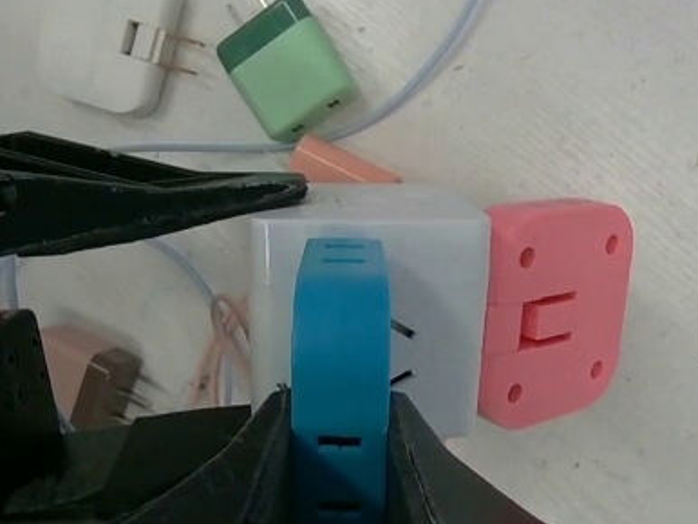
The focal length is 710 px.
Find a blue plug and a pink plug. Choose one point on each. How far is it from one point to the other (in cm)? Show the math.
Blue plug: at (342, 402), depth ~ 11.6 cm
Pink plug: at (556, 311), depth ~ 20.5 cm
Difference across the image ~ 6.3 cm
Depth difference = 20.5 - 11.6 = 8.9 cm
Total distance = sqrt(difference across the image**2 + depth difference**2) = sqrt(6.3**2 + 8.9**2) = 10.9 cm
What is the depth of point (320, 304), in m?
0.118
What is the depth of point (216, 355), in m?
0.328
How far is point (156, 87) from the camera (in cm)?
31.0
